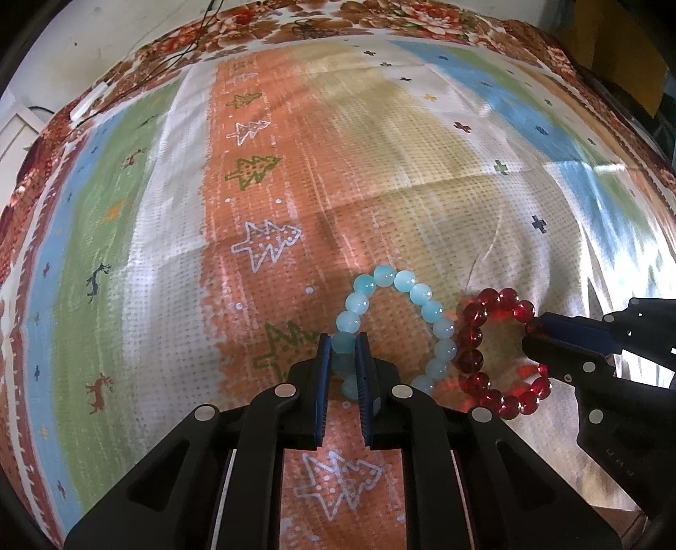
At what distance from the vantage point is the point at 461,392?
0.365ft

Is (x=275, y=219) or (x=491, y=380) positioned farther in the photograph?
(x=275, y=219)

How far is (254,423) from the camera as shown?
0.062 metres

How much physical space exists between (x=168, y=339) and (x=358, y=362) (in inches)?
4.12

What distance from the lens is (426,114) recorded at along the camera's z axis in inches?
7.89

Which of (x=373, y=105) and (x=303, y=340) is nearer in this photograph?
(x=303, y=340)

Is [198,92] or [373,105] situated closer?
[373,105]

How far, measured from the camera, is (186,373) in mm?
112

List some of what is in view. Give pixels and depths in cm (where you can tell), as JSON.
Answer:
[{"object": "light blue bead bracelet", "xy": [422, 296]}, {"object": "dark red bead bracelet", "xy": [472, 334]}, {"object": "colourful striped cloth", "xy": [295, 169], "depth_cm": 17.1}]

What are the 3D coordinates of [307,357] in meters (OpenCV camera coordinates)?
(-0.017, 0.037, 0.120)

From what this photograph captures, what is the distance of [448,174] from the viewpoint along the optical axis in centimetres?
16.7

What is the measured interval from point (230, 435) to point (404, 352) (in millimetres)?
87

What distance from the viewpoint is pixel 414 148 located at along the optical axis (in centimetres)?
17.8

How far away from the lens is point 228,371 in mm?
115

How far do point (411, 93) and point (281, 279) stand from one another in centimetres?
24.2

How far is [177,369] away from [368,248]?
125mm

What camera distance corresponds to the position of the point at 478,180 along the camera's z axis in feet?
0.540

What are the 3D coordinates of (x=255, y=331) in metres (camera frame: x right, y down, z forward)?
(-0.044, 0.026, 0.125)
